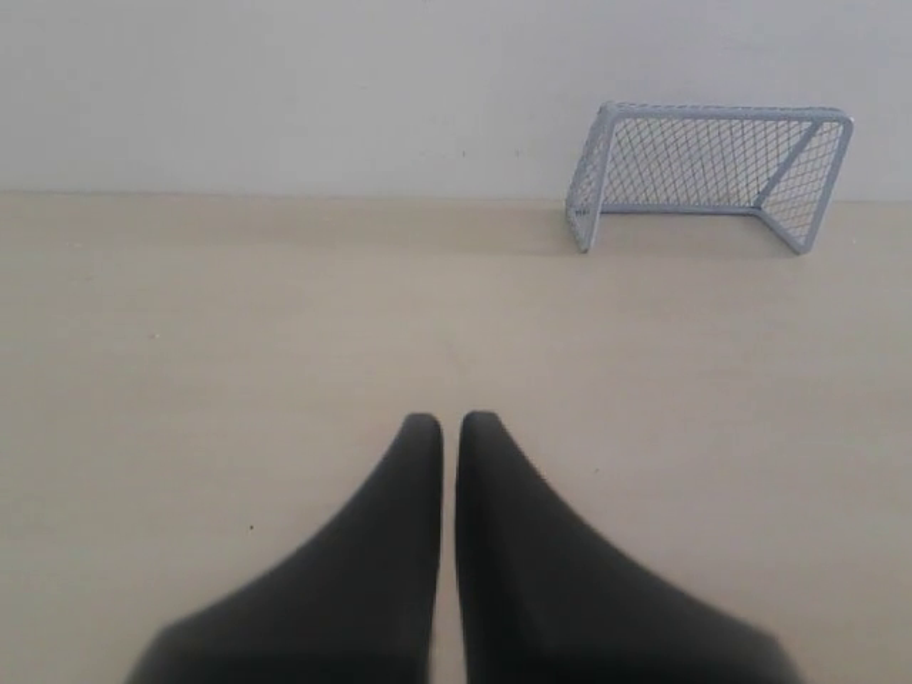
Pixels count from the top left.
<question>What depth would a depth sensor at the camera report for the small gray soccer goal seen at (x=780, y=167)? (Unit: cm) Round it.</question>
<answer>66 cm, roughly.</answer>
